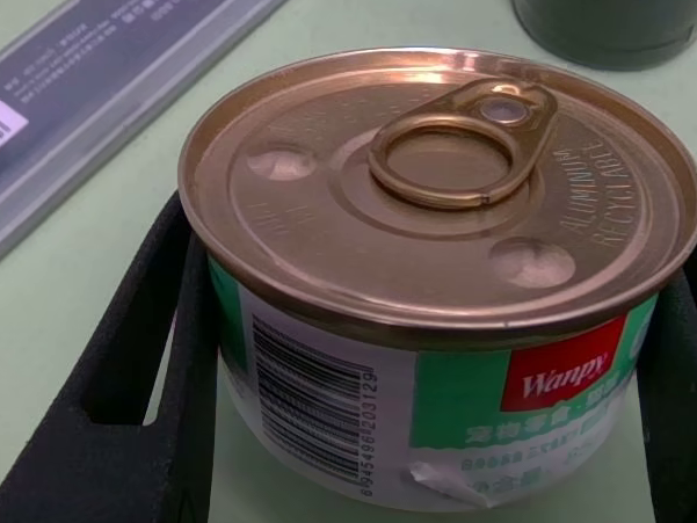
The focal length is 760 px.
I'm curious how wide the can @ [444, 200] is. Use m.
Around 0.066 meters across.
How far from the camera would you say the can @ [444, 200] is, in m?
Estimated at 0.097 meters.
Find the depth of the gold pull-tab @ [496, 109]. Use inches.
The gold pull-tab @ [496, 109] sits about 4.4 inches away.
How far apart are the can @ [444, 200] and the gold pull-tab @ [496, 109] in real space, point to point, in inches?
Approximately 0.9 inches.
